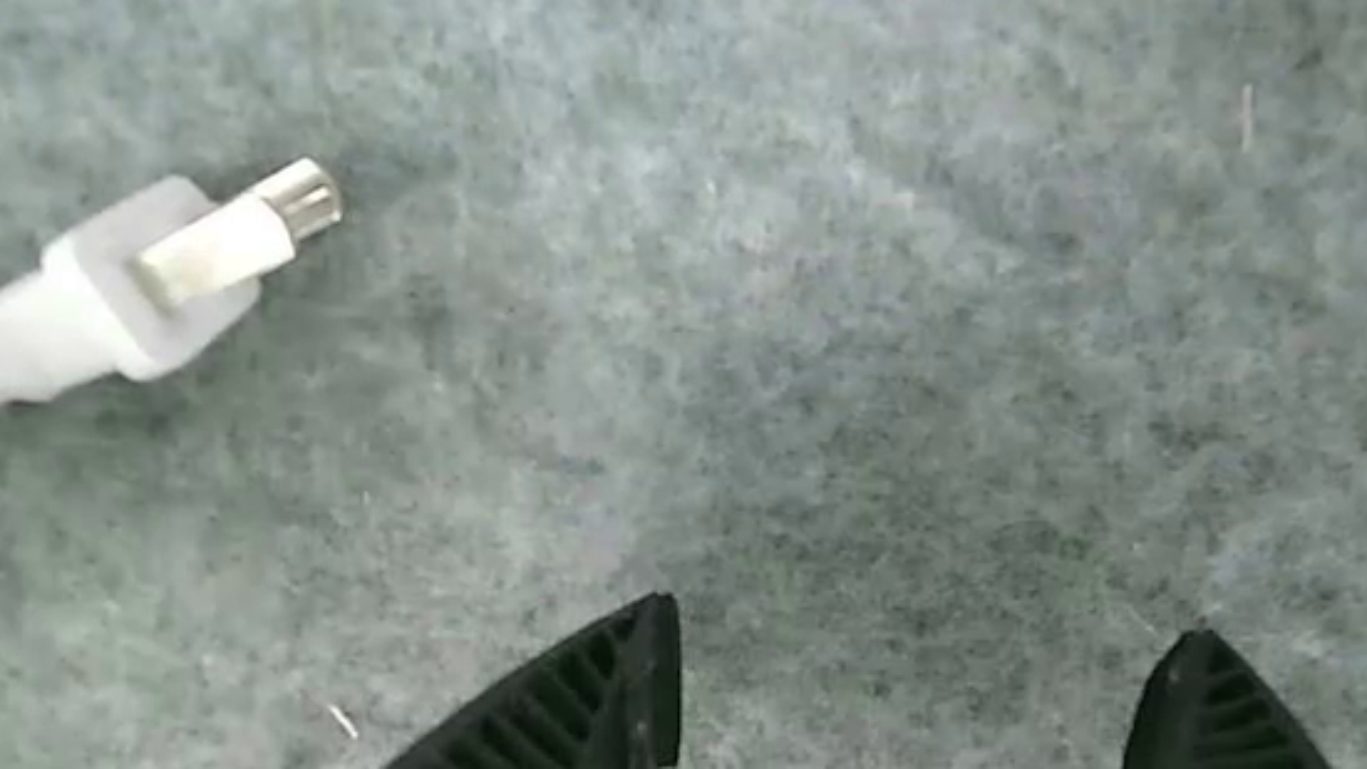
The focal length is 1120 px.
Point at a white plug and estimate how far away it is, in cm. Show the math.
Pixel: (179, 266)
Opposite edges: (90, 216), (172, 370)
Span in the image = sqrt((172 - 90)^2 + (370 - 216)^2) = 174 px
Real span: about 1.6 cm
Distance = focal length * real span / span in the image = 1120 * 1.6 / 174 = 10.3 cm
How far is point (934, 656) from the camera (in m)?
0.134
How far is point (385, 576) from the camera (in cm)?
12.9
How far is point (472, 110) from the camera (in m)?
0.119
